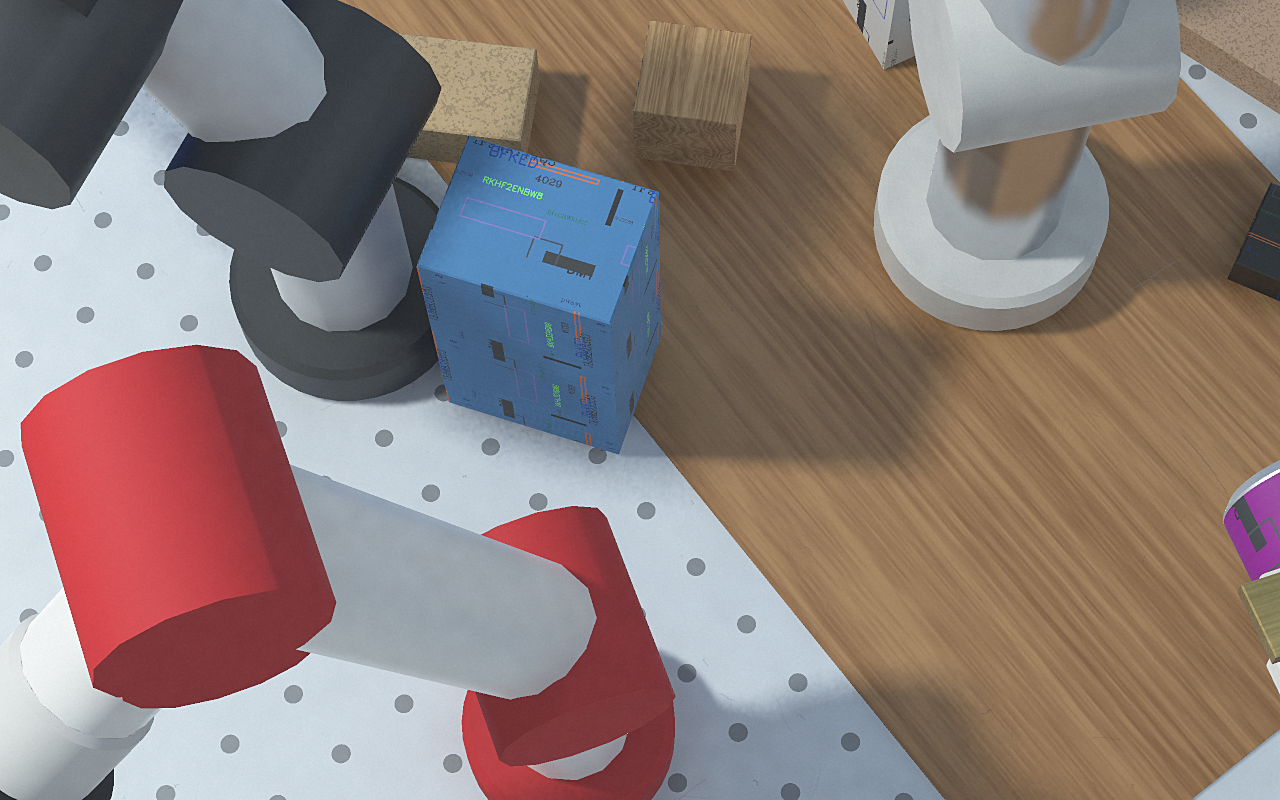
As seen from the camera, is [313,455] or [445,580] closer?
[445,580]

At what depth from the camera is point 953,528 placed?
46.02 inches

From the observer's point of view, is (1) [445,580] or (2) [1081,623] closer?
(1) [445,580]

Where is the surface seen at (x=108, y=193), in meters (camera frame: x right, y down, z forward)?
(-0.268, -0.104, 1.240)

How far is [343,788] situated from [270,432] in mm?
437

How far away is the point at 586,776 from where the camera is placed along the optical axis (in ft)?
3.590

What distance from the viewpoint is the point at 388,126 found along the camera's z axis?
40.75 inches

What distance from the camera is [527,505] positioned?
1.177 metres

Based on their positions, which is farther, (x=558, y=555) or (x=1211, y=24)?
(x=1211, y=24)

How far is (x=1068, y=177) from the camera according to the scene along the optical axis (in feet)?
3.689

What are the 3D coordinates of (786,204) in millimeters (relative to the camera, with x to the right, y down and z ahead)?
(73, -98, 1232)

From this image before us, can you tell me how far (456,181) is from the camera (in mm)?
1058

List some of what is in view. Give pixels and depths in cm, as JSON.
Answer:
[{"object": "cube", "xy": [691, 95], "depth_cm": 119.7}]

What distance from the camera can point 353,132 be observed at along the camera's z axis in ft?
3.354

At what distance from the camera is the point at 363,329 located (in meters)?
1.174

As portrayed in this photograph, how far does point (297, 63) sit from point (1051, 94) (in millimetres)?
309

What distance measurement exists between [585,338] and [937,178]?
0.675 feet

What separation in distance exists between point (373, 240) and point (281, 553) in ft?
1.382
